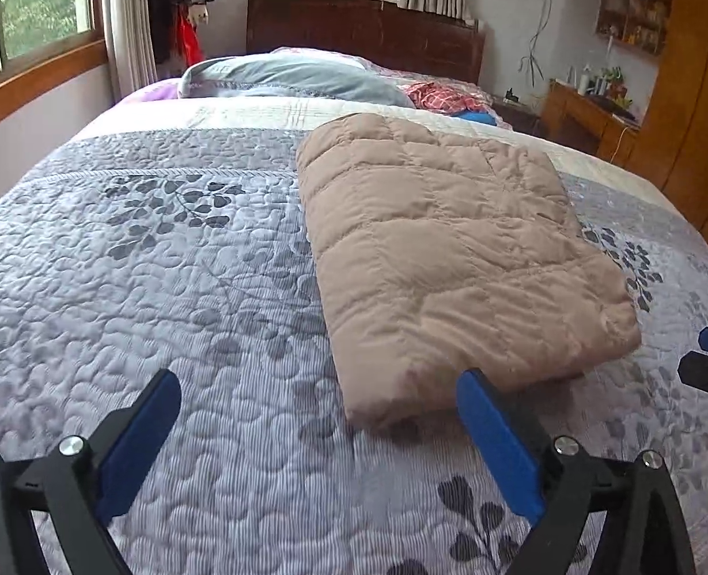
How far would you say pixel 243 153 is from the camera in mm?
427

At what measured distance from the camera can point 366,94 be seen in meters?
0.866

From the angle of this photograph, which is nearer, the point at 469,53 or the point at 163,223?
the point at 163,223

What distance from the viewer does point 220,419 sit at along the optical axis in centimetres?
19.0

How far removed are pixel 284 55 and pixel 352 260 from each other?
3.237 ft

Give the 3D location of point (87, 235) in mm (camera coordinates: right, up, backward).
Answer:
(-272, 53, -284)

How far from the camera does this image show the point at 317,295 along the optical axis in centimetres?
27.4

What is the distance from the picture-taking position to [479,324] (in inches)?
7.26

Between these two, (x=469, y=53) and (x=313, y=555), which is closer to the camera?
(x=313, y=555)

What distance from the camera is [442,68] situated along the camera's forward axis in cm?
226.8

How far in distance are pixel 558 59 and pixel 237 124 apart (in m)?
3.109

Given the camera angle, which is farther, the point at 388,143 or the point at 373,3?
the point at 373,3

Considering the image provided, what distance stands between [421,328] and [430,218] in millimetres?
83

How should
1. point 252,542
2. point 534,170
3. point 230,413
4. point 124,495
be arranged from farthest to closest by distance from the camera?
1. point 534,170
2. point 230,413
3. point 252,542
4. point 124,495

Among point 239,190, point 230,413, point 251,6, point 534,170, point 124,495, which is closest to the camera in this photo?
point 124,495

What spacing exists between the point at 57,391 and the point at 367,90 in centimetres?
96.7

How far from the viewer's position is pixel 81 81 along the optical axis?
1053 mm

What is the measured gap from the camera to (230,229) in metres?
0.315

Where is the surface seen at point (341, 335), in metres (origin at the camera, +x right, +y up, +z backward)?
(-0.007, -0.027, -0.200)

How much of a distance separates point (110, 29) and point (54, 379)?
6.141 feet

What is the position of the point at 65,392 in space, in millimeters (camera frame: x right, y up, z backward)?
(-194, -75, -172)

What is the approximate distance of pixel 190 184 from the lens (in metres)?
0.361

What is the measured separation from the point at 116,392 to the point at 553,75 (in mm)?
3425
